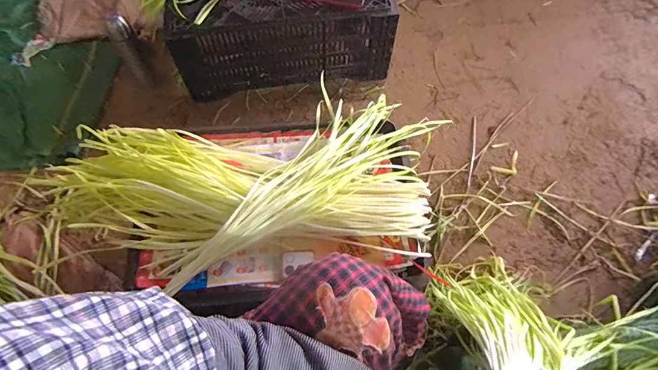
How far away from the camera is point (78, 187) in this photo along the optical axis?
60.9cm

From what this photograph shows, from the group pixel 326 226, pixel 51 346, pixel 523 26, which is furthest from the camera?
pixel 523 26

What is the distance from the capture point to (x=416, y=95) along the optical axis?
1107 millimetres

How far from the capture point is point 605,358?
0.57 meters

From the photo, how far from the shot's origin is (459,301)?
0.61 metres

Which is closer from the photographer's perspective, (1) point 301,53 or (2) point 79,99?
(1) point 301,53

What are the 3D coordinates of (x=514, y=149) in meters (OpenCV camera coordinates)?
(0.524, -0.102, 1.019)

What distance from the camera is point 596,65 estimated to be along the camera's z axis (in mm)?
1200

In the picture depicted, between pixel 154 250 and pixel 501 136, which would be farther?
pixel 501 136

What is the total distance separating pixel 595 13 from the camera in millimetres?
1333

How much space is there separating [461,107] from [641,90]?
2.019ft

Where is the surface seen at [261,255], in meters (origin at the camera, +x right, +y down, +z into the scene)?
(-0.108, 0.113, 0.575)

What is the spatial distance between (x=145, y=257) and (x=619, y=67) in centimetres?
150.3

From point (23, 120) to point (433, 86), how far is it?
4.139ft

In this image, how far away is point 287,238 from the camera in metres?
0.58

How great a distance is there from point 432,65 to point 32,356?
3.956 feet

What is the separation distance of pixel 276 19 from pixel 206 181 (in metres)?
0.55

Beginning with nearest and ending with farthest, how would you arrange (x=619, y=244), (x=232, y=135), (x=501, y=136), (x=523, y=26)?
(x=232, y=135) → (x=619, y=244) → (x=501, y=136) → (x=523, y=26)

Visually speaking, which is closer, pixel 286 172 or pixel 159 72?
pixel 286 172

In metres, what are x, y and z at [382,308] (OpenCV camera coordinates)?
(0.059, 0.136, 0.397)

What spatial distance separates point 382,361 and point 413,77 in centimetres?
93.6

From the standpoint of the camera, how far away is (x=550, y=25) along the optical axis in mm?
1281

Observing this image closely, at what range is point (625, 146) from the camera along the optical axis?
1033 mm
